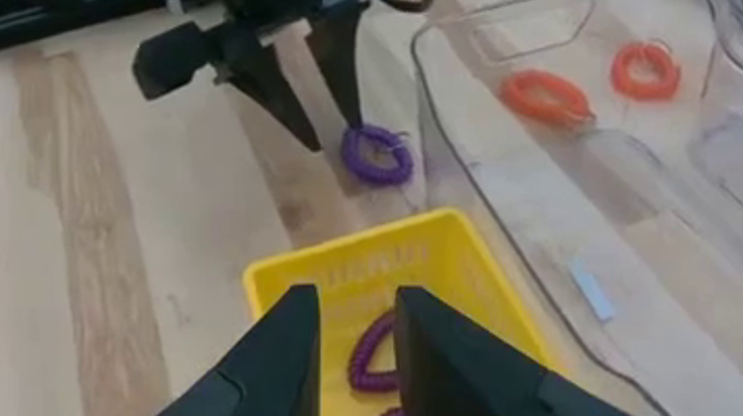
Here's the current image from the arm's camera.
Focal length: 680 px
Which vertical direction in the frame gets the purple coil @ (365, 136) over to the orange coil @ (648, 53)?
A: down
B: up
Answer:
B
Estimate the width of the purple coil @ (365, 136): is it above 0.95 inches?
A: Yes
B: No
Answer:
A
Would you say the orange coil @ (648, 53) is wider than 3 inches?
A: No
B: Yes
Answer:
A
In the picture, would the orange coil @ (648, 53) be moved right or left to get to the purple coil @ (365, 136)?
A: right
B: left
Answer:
B
